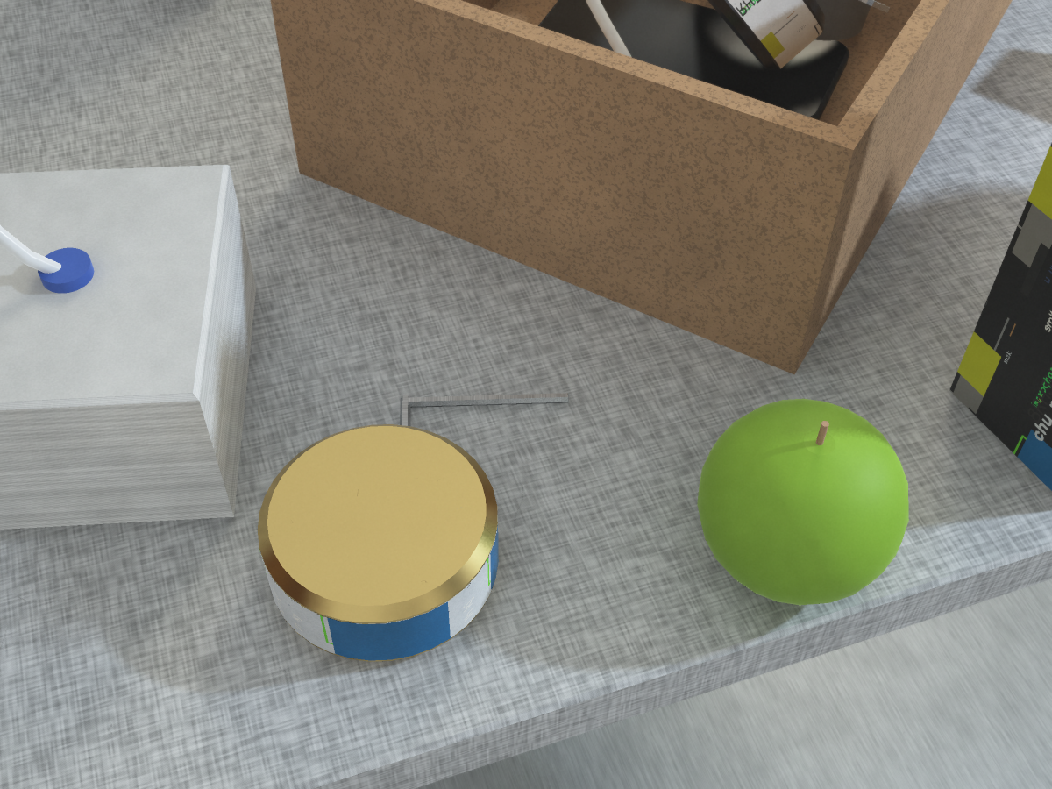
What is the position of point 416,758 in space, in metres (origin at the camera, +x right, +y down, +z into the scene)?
(-0.037, 0.123, 0.423)

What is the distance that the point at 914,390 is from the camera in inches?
20.66

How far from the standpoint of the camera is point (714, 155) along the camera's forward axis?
0.472 meters

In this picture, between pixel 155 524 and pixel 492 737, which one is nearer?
pixel 492 737

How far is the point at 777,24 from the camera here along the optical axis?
568 millimetres

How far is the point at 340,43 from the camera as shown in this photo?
535 mm

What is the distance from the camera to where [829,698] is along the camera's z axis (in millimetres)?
1370

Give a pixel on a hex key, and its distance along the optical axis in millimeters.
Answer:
(475, 401), 515 millimeters

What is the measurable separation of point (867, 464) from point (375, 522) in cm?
17.0

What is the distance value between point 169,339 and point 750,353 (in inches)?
9.51

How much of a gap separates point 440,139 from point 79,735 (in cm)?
28.1

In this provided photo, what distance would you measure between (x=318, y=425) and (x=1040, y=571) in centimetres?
29.2

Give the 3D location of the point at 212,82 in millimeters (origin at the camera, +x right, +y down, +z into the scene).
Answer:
(-166, -165, 659)

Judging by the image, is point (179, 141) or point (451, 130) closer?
point (451, 130)

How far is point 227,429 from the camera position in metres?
0.474

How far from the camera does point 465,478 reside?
45.0cm

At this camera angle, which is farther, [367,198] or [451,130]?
[367,198]

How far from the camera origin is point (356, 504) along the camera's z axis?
44.2 centimetres
